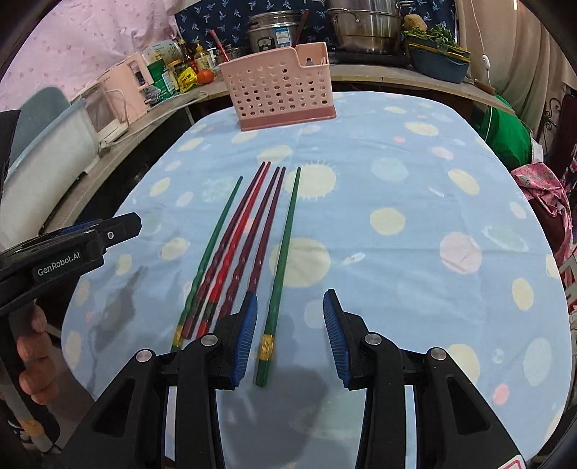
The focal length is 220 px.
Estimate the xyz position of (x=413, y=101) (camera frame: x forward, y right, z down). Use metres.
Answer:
(0.387, 0.289, -0.330)

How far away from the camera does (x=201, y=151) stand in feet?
1.231

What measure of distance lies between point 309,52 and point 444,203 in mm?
347

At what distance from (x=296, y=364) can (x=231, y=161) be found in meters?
0.294

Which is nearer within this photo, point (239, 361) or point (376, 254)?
point (239, 361)

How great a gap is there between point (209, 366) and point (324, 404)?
0.101 metres

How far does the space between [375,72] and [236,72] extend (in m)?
0.448

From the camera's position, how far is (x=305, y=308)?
0.169m

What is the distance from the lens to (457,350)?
11.8 centimetres

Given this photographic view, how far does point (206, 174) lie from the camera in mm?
319

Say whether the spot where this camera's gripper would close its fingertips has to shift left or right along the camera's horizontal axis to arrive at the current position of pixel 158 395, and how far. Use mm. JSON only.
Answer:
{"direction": "left", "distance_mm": 48}

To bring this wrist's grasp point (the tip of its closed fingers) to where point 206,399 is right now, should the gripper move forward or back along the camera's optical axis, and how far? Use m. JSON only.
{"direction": "back", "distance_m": 0.080}

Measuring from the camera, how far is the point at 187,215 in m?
0.267

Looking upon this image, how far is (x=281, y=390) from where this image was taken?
13.3 cm

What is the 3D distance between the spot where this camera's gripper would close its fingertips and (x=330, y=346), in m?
0.051

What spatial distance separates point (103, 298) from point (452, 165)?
0.502 meters

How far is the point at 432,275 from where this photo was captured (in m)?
0.158

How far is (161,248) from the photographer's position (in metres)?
0.241

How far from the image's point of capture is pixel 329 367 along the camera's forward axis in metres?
0.138

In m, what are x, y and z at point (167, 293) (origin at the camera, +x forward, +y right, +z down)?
(0.201, -0.127, 0.052)

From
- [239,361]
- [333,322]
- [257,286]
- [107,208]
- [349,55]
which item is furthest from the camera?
[349,55]

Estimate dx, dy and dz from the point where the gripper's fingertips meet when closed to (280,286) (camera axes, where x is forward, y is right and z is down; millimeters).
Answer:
(54, -9, 0)

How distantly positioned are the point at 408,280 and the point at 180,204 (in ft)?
0.956

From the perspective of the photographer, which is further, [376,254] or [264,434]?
[376,254]

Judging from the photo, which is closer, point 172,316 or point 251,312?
point 251,312

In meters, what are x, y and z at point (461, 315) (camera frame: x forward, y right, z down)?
(0.132, 0.136, 0.058)

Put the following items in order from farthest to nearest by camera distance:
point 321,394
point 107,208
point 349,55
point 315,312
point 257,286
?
point 349,55 → point 107,208 → point 257,286 → point 315,312 → point 321,394
